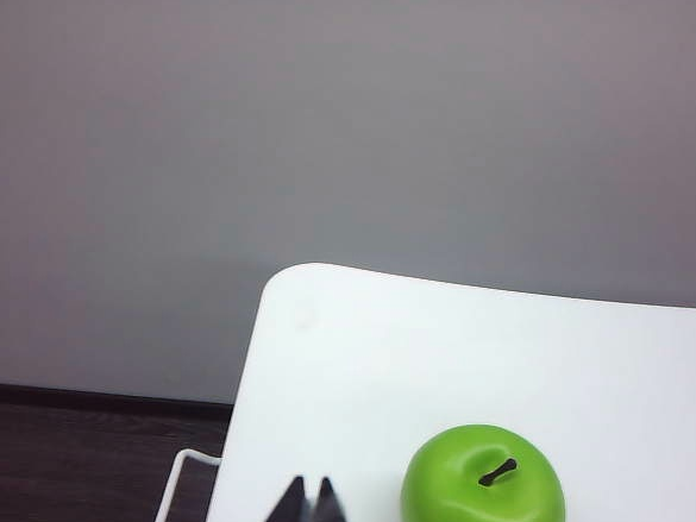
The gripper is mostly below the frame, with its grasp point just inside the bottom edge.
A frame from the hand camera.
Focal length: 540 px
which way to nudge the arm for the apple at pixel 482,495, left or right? right
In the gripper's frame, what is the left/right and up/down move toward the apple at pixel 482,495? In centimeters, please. 6.4cm right; 12.9cm down
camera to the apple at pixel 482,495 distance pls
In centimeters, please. 25.1cm
